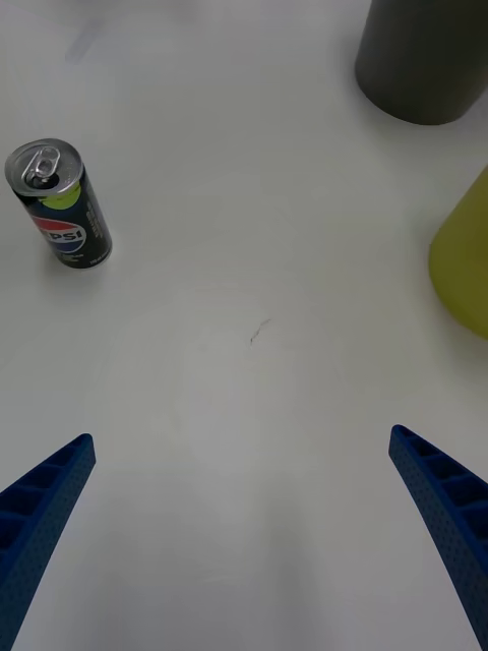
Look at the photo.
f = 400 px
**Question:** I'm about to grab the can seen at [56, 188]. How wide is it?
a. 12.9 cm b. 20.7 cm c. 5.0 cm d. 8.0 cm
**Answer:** c. 5.0 cm

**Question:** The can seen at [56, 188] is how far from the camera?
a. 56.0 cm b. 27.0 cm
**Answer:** b. 27.0 cm

